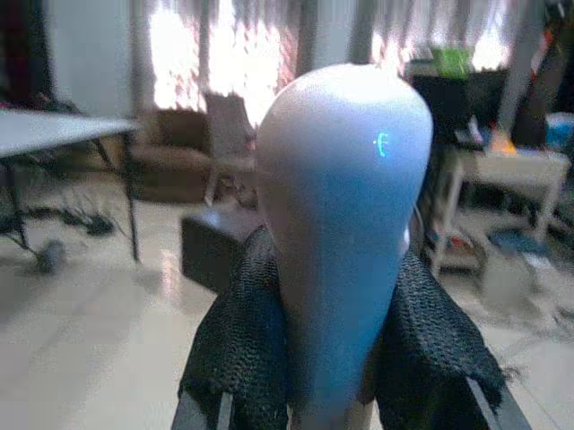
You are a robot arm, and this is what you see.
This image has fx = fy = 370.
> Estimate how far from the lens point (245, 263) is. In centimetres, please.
Estimated at 7.1 cm.
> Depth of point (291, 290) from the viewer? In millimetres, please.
About 61 mm.
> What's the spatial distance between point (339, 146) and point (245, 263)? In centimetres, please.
Roughly 3.0 cm in a straight line.
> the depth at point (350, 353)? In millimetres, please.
It's about 63 mm away.
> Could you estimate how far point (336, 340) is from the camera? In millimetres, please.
62 mm or so.
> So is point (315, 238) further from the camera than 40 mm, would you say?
yes
